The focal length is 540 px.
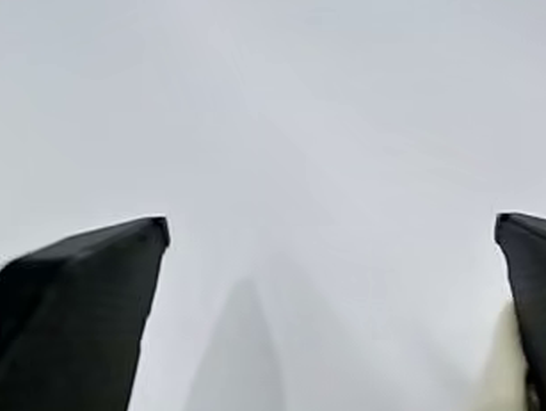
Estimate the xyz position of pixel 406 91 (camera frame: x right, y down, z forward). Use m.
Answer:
(0.042, -0.036, 0.165)

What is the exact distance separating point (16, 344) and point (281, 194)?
3.60 inches

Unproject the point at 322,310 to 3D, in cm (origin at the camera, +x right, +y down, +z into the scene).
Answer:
(1.2, 2.5, 12.7)

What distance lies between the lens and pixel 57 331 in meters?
0.071

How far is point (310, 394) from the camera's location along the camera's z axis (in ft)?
0.383

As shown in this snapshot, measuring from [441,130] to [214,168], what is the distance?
67 mm

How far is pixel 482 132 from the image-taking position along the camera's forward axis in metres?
0.151

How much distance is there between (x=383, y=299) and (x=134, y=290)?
0.059 metres

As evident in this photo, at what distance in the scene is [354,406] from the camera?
11.3 cm

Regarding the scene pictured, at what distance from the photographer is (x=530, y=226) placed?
80 mm

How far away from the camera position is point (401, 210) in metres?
0.139

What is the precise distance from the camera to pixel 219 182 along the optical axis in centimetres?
15.5

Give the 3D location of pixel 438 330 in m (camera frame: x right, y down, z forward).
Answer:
(0.038, 0.029, 0.119)

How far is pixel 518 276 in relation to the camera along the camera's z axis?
8.1cm

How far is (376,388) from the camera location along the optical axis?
0.114m

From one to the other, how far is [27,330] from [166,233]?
0.039 metres
